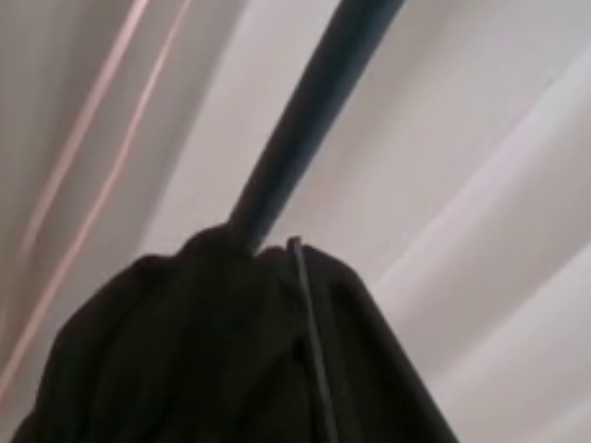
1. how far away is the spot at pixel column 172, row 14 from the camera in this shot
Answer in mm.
It's about 611 mm away.
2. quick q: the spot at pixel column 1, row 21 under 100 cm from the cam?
yes
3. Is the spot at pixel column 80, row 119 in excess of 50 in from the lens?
no
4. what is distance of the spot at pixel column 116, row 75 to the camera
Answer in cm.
That's 65.2 cm.
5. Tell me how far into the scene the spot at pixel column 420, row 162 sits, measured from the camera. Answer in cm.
I'd estimate 72.6 cm.
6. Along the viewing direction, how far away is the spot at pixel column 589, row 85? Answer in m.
0.657 m or so.
